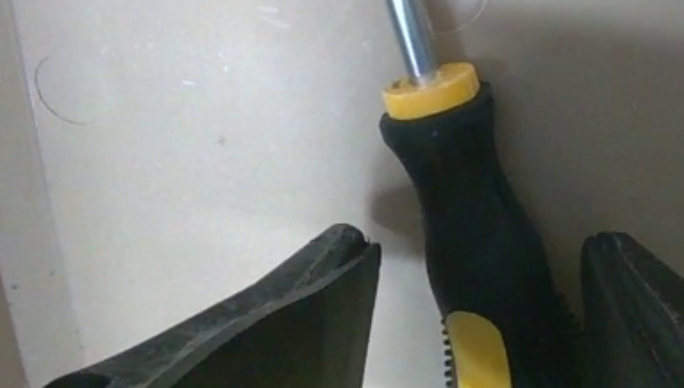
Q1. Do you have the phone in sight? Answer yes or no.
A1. no

Q2. Point to the screwdriver, then give the depth in cm. If it isn't there, say "missing".
A2. column 486, row 192, 13.4 cm

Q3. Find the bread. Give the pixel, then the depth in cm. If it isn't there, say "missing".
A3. missing

